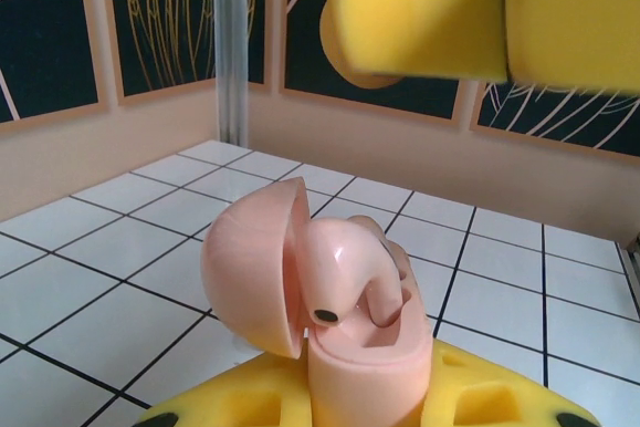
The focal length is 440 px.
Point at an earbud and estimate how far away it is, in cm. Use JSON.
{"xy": [345, 262], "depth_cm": 6.3}
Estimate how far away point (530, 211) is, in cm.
71.5
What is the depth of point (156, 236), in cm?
51.1
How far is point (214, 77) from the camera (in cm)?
79.9
